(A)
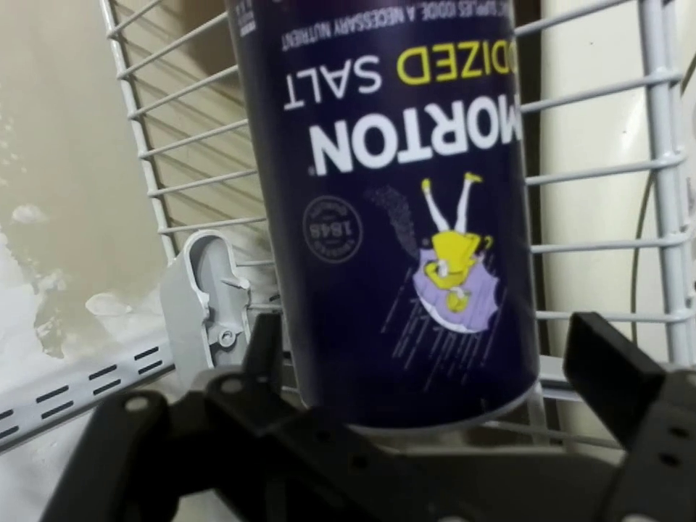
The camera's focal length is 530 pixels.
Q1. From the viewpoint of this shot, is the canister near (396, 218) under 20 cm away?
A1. Yes.

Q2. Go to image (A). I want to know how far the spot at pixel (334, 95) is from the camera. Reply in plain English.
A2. The camera is separated from the spot at pixel (334, 95) by 13.3 cm.

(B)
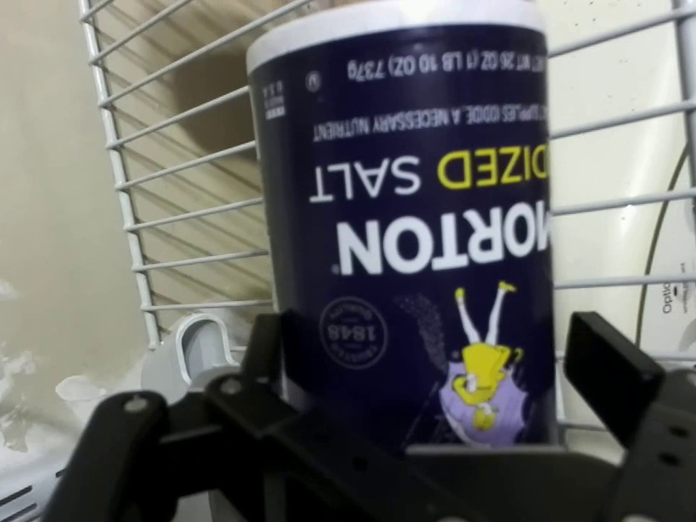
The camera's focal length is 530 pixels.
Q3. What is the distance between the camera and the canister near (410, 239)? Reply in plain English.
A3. The camera depth at the canister near (410, 239) is 12.6 cm.

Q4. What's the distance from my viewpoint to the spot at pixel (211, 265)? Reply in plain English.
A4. The image puts the spot at pixel (211, 265) at a depth of 38.4 cm.

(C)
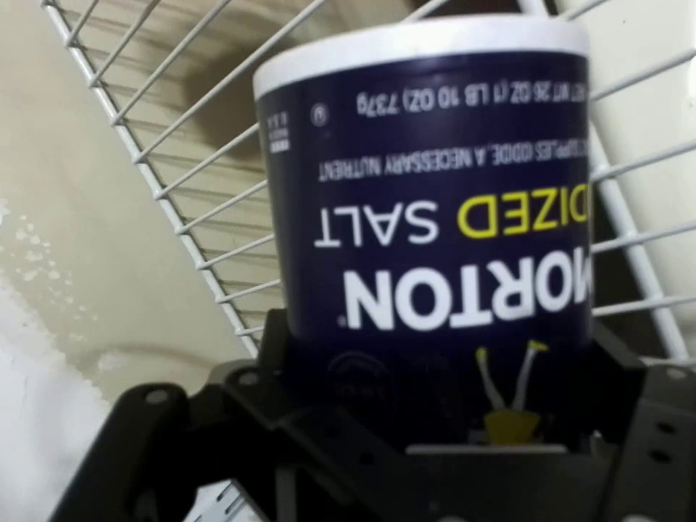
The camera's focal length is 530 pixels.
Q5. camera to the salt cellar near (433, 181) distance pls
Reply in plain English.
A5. The camera is separated from the salt cellar near (433, 181) by 10.6 cm.

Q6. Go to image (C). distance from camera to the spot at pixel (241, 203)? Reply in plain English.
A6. As far as I can tell, the spot at pixel (241, 203) is 40.1 cm from the camera.

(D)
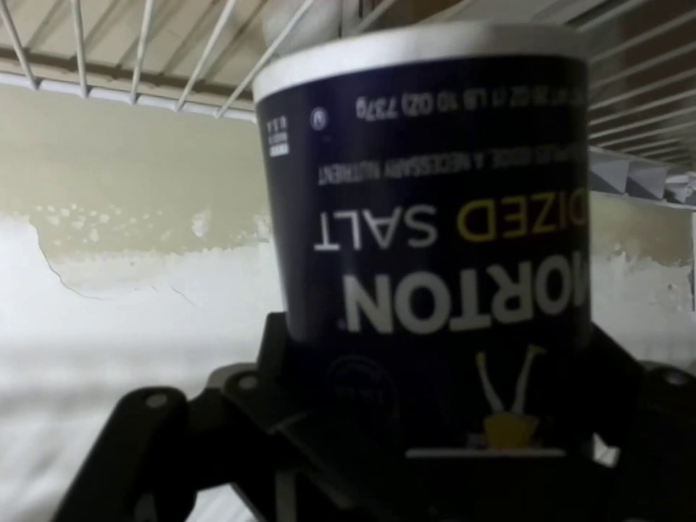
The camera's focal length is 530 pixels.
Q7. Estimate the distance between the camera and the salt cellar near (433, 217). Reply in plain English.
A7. In camera coordinates, the salt cellar near (433, 217) has a depth of 10.6 cm.

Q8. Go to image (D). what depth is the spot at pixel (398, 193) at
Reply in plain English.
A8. The distance from the camera to the spot at pixel (398, 193) is 10.5 cm.

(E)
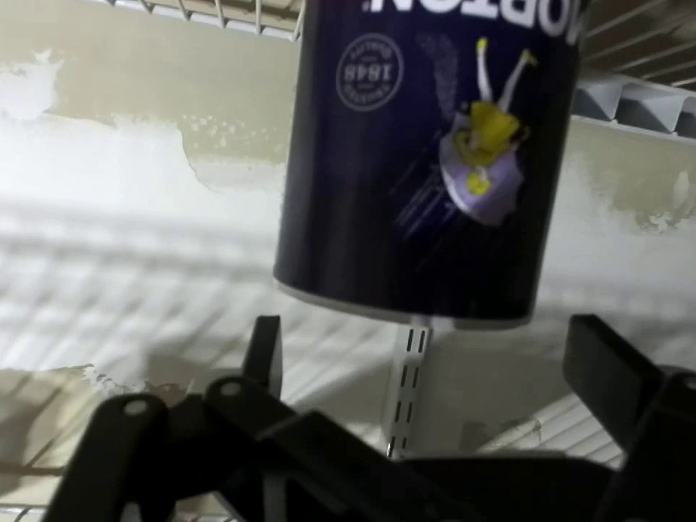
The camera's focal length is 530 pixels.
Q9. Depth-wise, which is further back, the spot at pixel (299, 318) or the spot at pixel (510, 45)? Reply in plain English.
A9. Of the two, the spot at pixel (299, 318) and the spot at pixel (510, 45), the farther is the spot at pixel (299, 318).

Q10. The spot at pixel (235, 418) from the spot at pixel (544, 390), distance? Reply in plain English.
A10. The vector from the spot at pixel (235, 418) to the spot at pixel (544, 390) has a length of 46.6 cm.

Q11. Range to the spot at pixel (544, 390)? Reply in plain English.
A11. The depth of the spot at pixel (544, 390) is 51.1 cm.

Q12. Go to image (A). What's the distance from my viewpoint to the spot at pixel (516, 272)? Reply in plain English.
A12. Measured from the camera, the spot at pixel (516, 272) is 15.4 cm away.

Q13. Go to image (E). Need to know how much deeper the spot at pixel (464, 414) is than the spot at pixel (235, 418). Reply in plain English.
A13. With the spot at pixel (235, 418) set to zero depth, the spot at pixel (464, 414) sits at 39.8 cm.

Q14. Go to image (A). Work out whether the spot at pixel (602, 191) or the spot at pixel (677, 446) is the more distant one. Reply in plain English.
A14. Between the spot at pixel (602, 191) and the spot at pixel (677, 446), the object deeper in the scene is the spot at pixel (602, 191).

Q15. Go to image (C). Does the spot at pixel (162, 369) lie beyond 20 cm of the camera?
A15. Yes.

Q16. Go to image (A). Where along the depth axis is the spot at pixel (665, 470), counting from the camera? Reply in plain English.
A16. Measured from the camera, the spot at pixel (665, 470) is 8.4 cm away.

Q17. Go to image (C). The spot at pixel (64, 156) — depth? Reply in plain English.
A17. The range from the camera to the spot at pixel (64, 156) is 32.7 cm.

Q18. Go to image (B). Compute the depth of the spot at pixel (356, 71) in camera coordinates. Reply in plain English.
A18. Looking through the camera, the spot at pixel (356, 71) is about 12.1 cm away.

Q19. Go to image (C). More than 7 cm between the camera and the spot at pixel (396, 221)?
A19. Yes.

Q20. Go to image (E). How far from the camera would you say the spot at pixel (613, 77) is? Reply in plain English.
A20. The spot at pixel (613, 77) is at a depth of 35.6 cm.

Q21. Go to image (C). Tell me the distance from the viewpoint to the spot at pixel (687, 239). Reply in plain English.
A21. The spot at pixel (687, 239) lies at roughly 31.8 cm from the camera.

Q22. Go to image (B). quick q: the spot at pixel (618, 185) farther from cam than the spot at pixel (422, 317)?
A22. Yes.

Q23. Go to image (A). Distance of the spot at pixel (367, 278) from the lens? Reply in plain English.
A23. The distance from the camera to the spot at pixel (367, 278) comes out to 14.2 cm.

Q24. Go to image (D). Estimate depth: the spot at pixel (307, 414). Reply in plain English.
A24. Seen from the camera, the spot at pixel (307, 414) lies at a depth of 9.7 cm.

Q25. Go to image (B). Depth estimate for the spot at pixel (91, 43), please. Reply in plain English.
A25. The spot at pixel (91, 43) sits 34.6 cm from the camera.

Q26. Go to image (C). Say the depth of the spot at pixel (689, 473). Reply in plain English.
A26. As far as I can tell, the spot at pixel (689, 473) is 8.4 cm from the camera.

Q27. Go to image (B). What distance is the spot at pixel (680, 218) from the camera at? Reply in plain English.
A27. Looking through the camera, the spot at pixel (680, 218) is about 33.8 cm away.

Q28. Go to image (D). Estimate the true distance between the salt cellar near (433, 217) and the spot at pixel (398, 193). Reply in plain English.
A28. As the crow flies, the salt cellar near (433, 217) to the spot at pixel (398, 193) is 0.8 cm.

